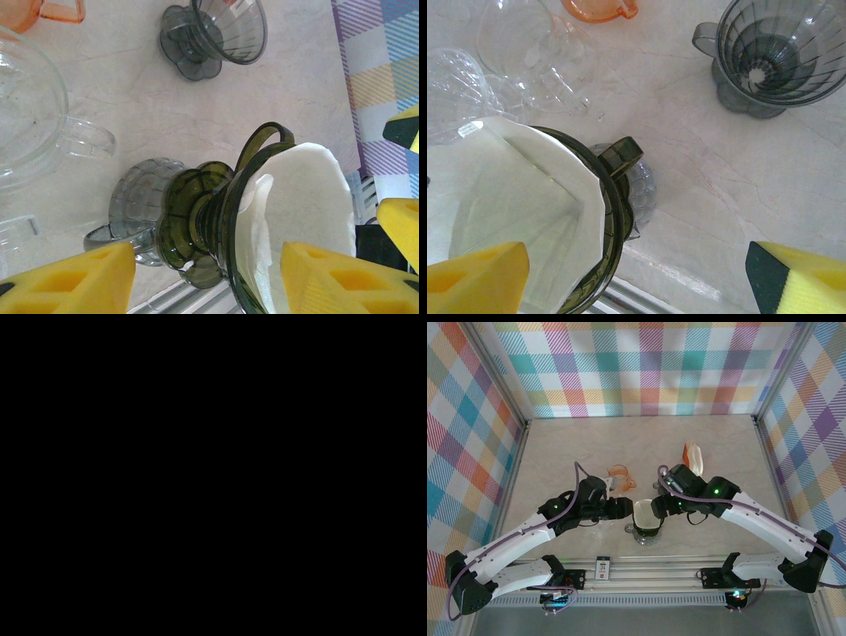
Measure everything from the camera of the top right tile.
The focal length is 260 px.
* **side shift to align with the grey dripper near (768, 52):** right 13.4 centimetres
* **wrist-cam vertical offset from the gripper's centerline to the grey dripper near (768, 52):** up 5.4 centimetres
* **the grey dripper near (768, 52) forward offset from the jaw tips along the approach axis:** 21.1 centimetres
